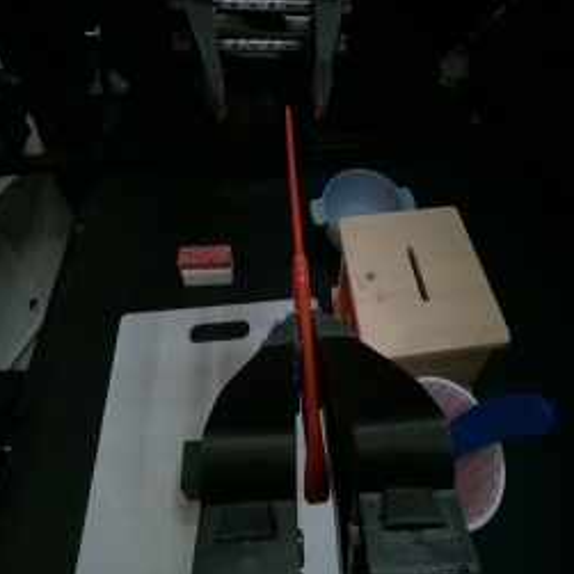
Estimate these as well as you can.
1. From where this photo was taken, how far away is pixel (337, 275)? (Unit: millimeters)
524 millimetres
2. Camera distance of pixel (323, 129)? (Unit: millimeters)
700 millimetres
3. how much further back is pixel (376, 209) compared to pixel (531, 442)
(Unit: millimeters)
162 millimetres
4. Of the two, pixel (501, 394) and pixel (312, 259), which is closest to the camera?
Pixel (501, 394)
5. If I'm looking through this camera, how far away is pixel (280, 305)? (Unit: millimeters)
499 millimetres
